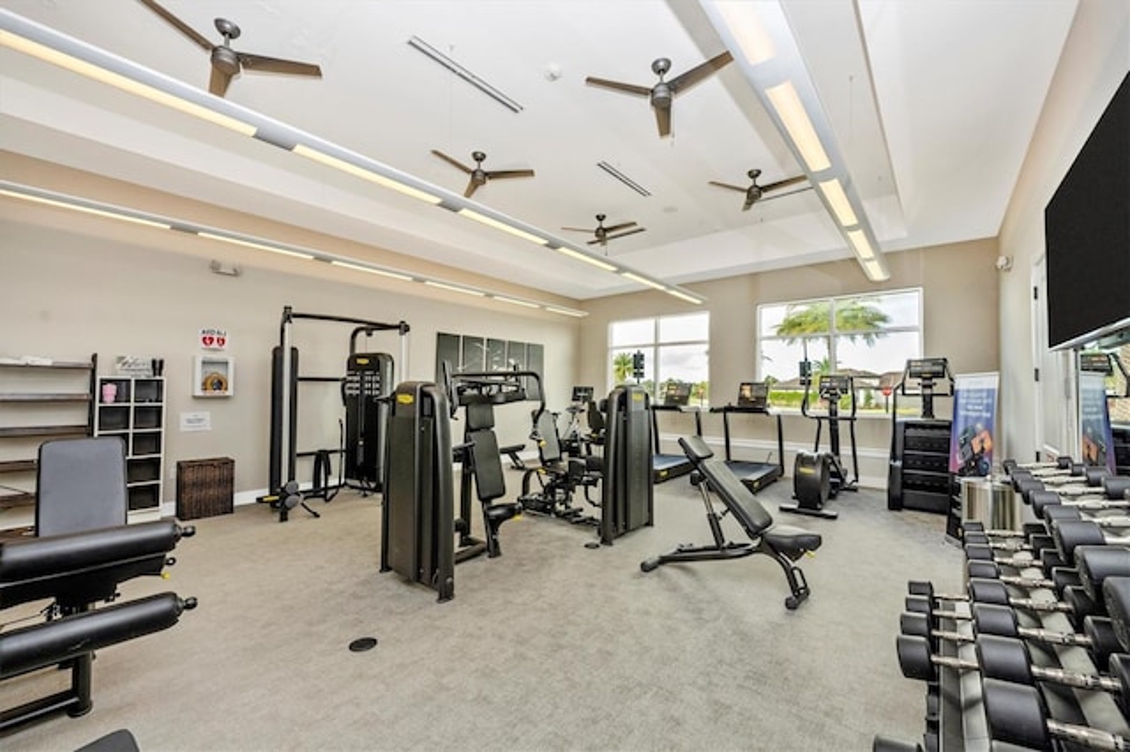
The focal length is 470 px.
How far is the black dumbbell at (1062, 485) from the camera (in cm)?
160.0
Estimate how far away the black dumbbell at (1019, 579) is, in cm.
117.0
